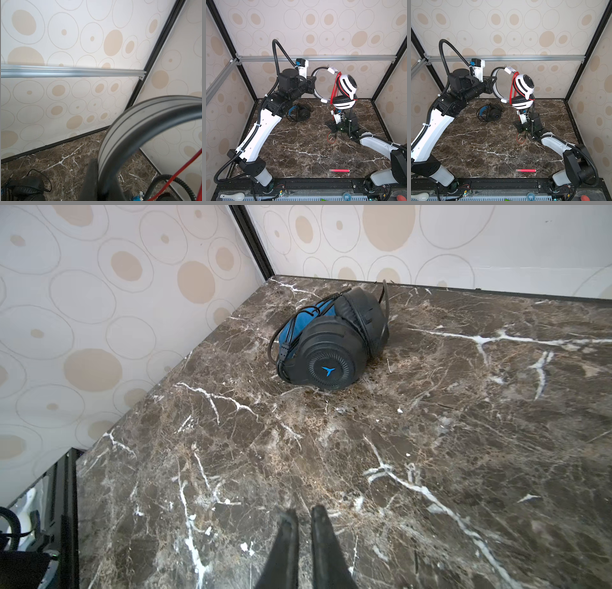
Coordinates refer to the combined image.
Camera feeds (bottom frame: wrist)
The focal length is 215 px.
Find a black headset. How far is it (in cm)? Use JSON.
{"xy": [331, 344], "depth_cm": 27.3}
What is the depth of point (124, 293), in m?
0.523
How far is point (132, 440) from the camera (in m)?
0.474
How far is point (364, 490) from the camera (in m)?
0.246
